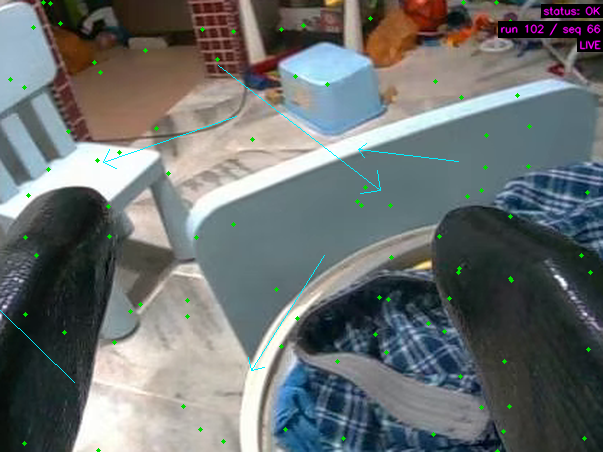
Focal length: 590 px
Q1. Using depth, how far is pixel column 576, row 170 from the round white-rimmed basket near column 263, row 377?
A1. ~9.5 inches.

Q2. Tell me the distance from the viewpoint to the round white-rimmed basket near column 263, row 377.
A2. ~15.3 inches.

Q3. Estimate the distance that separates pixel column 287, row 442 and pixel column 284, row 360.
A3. ~2.7 inches.

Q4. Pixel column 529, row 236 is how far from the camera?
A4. ~3.3 inches.

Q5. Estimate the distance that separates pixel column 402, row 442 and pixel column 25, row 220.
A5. ~10.3 inches.

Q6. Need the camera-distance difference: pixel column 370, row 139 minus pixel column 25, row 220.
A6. ~16.9 inches.

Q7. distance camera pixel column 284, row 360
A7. ~15.3 inches.

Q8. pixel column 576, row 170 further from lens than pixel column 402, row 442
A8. Yes.

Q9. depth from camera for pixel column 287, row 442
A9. ~12.9 inches.

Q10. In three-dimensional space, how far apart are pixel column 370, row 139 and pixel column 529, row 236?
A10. ~17.1 inches.

